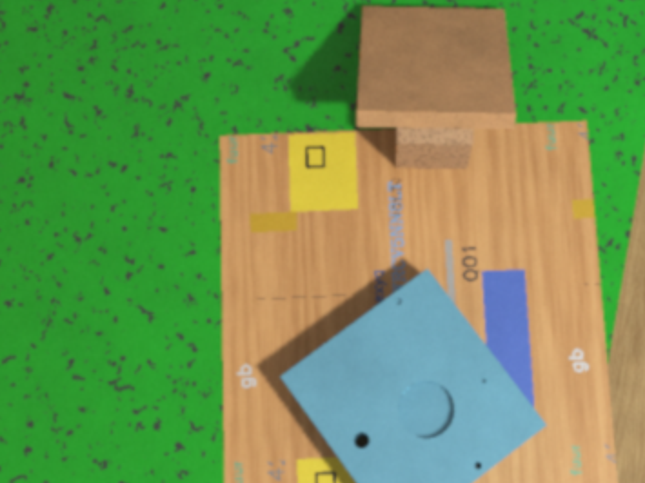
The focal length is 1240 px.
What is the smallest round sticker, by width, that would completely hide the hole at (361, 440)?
1.4 cm.
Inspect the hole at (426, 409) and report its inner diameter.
4.9 cm.
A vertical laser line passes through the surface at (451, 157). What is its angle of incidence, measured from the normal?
90°.
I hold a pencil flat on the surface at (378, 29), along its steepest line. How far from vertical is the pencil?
54°.
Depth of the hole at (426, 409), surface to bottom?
0.8 cm.
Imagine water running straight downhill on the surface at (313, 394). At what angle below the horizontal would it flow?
0°.
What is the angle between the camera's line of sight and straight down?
12°.
